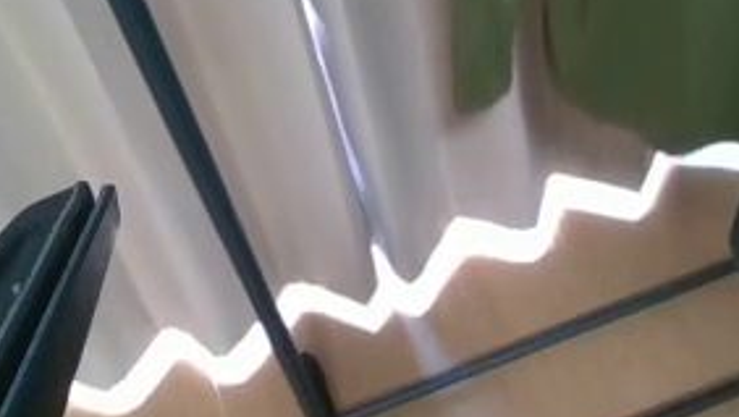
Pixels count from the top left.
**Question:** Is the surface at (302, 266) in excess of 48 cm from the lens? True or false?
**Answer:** true

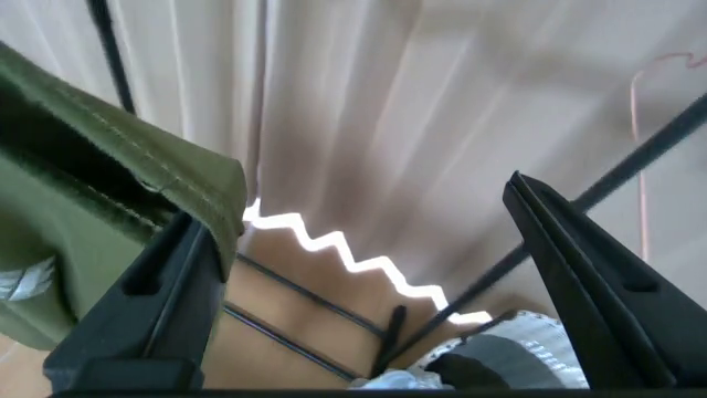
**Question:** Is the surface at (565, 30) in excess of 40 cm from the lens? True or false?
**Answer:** true

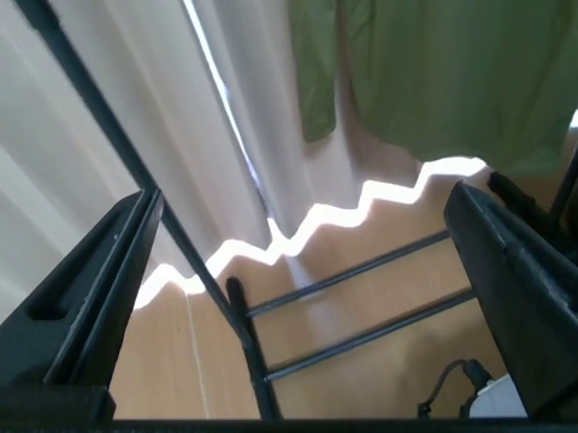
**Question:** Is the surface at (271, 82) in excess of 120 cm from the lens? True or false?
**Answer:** false

